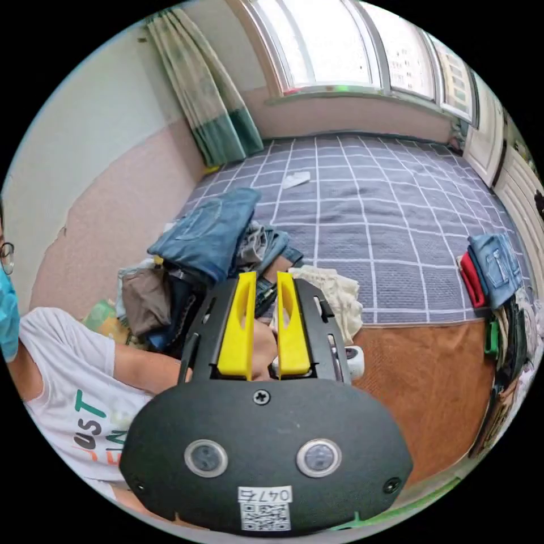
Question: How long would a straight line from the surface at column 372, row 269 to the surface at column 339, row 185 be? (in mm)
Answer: 487

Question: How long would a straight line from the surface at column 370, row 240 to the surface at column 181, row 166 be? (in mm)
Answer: 1407

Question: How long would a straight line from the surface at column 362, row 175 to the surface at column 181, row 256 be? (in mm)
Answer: 923

